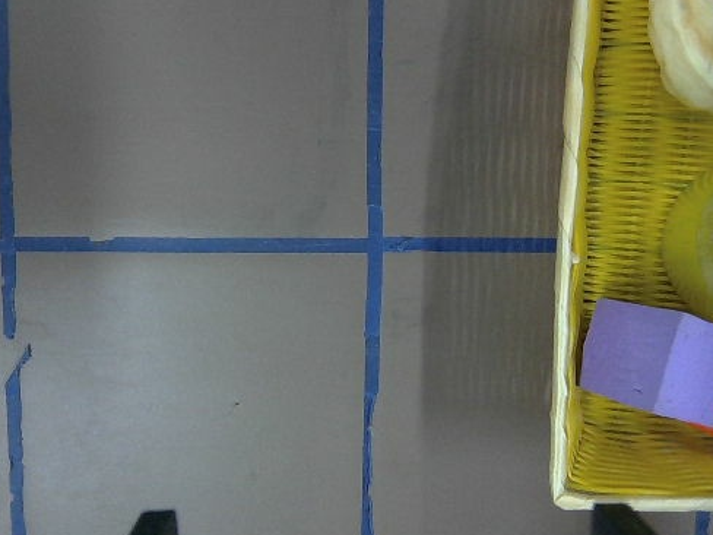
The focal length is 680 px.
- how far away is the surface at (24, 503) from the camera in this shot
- roughly 461 mm
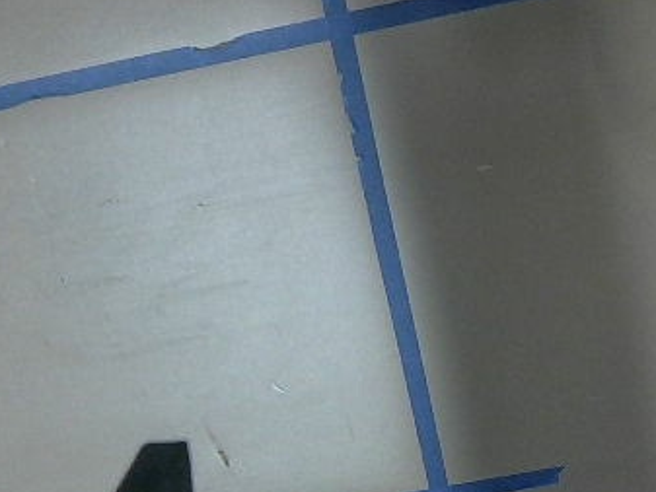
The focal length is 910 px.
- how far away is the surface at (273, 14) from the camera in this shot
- roughly 380 mm
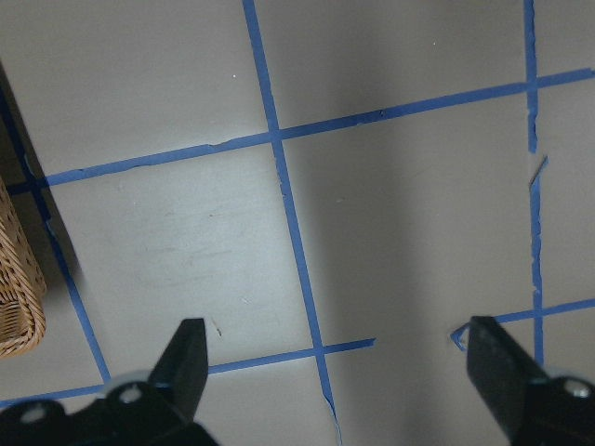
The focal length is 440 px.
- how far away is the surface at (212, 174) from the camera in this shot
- roughly 412 mm
